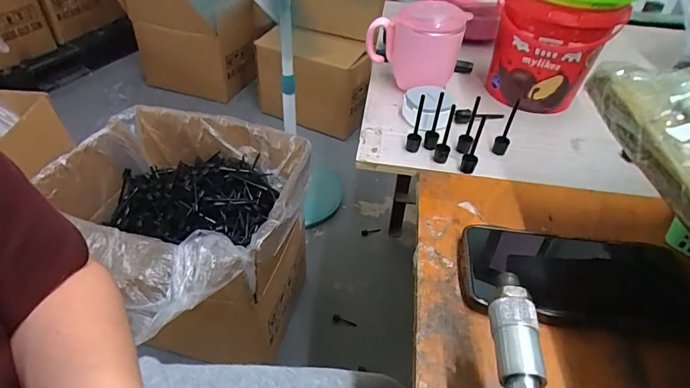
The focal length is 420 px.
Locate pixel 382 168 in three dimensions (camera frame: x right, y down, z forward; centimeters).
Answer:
(3.8, -2.6, 42.7)

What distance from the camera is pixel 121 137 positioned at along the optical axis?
93.9 cm

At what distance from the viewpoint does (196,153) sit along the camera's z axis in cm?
101.1

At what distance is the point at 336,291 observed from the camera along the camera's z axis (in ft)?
3.725

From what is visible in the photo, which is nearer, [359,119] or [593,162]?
[593,162]

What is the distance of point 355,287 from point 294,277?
208 millimetres

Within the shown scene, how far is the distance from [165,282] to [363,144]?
0.383m

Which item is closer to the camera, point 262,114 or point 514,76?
point 514,76

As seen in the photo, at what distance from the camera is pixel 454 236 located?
0.358 meters

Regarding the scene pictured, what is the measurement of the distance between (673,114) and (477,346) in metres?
0.183

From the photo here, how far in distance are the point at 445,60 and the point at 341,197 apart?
2.857 feet

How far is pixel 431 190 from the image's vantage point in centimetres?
39.6

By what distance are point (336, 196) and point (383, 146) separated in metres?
0.930

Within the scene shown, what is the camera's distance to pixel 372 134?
1.513 feet

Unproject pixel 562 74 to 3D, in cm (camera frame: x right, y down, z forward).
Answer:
(24.1, -13.3, 46.9)

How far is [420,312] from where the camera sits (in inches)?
11.83

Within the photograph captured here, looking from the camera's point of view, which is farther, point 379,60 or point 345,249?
point 345,249

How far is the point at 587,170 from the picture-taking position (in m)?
0.445

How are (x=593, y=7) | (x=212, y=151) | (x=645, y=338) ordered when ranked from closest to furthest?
(x=645, y=338)
(x=593, y=7)
(x=212, y=151)

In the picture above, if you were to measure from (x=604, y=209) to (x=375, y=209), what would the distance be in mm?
1020

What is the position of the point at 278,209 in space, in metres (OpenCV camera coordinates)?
(-0.117, 0.028, 0.744)

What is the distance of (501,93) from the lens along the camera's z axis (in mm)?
524

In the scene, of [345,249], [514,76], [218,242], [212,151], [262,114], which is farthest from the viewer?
[262,114]
